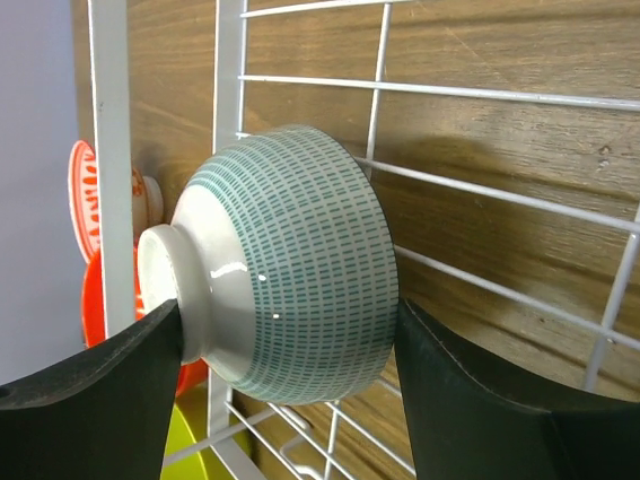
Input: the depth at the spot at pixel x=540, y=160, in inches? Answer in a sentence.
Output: The photo places the spot at pixel x=540, y=160 at a depth of 6.3 inches.
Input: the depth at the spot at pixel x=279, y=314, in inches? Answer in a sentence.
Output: The photo places the spot at pixel x=279, y=314 at a depth of 5.0 inches.
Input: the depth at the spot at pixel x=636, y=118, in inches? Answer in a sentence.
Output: The photo places the spot at pixel x=636, y=118 at a depth of 5.4 inches.
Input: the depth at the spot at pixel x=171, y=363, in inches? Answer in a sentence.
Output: The photo places the spot at pixel x=171, y=363 at a depth of 5.0 inches.
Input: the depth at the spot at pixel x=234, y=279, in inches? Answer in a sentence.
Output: The photo places the spot at pixel x=234, y=279 at a depth of 5.0 inches.
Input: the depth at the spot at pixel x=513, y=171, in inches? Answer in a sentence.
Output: The photo places the spot at pixel x=513, y=171 at a depth of 6.6 inches.
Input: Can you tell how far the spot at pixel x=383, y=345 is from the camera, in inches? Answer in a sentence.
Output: The camera sees the spot at pixel x=383, y=345 at a depth of 5.5 inches.
